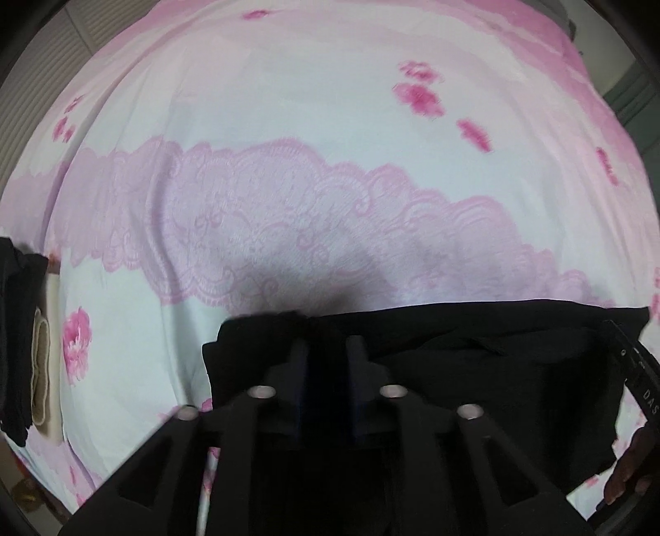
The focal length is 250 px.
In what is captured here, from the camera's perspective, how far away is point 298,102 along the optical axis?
6.19 inches

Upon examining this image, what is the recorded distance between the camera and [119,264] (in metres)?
0.153

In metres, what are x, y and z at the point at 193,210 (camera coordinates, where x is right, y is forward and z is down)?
(-0.093, 0.155, -0.049)

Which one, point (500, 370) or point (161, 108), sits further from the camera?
point (161, 108)

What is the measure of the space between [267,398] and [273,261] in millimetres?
92

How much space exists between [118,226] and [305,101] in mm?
183

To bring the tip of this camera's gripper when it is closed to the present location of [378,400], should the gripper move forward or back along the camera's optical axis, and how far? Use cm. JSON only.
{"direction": "back", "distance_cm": 5.7}

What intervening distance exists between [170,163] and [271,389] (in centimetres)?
18.7

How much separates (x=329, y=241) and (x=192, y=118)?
0.542ft

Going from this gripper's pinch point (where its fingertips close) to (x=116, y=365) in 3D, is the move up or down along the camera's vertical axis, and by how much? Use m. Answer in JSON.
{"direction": "down", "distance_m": 0.033}

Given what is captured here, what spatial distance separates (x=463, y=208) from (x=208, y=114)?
211 millimetres

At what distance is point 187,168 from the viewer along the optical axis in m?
0.159

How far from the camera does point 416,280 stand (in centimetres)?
15.0

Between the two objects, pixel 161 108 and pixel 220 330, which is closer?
pixel 220 330

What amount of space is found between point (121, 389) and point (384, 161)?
25.8 cm

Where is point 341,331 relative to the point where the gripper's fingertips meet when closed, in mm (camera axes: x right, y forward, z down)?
(8, 7, -7)

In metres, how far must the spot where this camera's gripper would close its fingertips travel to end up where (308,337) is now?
0.011

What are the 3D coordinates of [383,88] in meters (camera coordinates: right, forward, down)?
(0.045, 0.157, -0.154)

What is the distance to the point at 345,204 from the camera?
14.8 cm

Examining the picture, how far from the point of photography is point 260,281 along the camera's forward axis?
6.01 inches

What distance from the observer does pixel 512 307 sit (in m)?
0.145

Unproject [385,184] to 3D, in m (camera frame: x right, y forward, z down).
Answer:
(0.036, 0.146, -0.059)

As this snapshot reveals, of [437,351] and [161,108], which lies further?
[161,108]

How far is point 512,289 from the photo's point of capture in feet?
0.501

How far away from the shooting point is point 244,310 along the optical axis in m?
0.153
